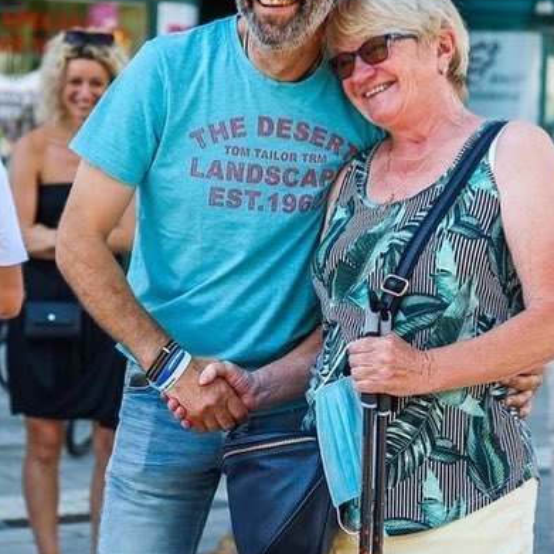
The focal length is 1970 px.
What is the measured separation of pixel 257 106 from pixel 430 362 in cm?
68

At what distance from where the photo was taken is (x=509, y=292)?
11.1 feet

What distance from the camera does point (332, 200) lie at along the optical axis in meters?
3.63

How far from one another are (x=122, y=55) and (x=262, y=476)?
3539mm

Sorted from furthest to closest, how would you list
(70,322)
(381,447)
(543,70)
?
(543,70) → (70,322) → (381,447)

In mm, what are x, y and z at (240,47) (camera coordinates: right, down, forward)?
(-69, -428, 3739)

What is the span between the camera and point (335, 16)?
3.55m

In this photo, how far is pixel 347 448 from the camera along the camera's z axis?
3.37m

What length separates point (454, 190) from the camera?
333cm

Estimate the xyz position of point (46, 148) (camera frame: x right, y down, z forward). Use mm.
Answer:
(-791, -440, 6818)

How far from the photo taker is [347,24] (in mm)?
3498

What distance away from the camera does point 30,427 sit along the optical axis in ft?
22.2

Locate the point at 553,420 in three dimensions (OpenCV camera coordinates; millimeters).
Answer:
(1075, 556, 7650)

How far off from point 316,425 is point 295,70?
69 centimetres

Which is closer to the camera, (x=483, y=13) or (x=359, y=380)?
(x=359, y=380)

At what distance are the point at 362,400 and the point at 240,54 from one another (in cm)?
78

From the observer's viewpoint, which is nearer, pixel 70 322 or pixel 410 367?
pixel 410 367

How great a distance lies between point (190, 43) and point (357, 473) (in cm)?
92

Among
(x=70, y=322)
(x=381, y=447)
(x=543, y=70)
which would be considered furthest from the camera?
(x=543, y=70)

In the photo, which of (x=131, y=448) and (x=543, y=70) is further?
(x=543, y=70)

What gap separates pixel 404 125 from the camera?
3464 mm

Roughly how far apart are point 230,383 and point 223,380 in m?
0.01

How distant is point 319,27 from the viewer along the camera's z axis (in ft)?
12.0
